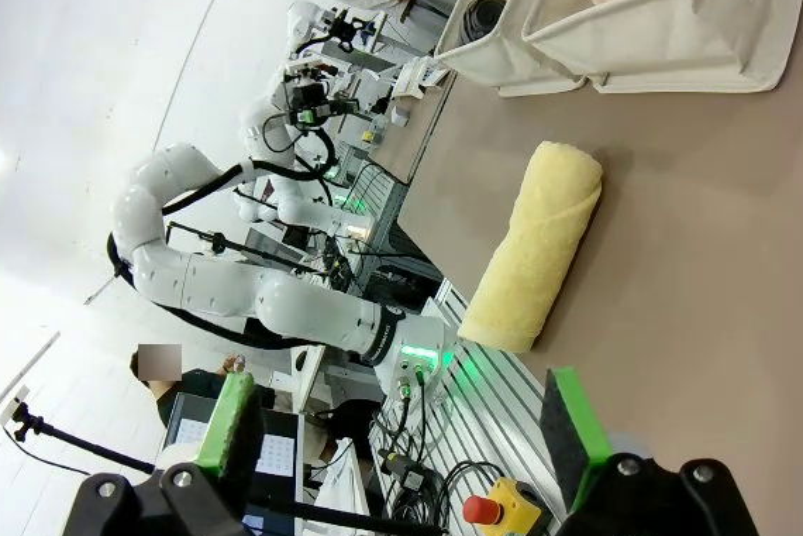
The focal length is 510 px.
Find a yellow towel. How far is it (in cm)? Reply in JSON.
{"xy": [538, 247], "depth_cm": 48.2}
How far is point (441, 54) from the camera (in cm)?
81.7
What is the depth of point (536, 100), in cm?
71.8
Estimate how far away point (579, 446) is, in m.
0.104
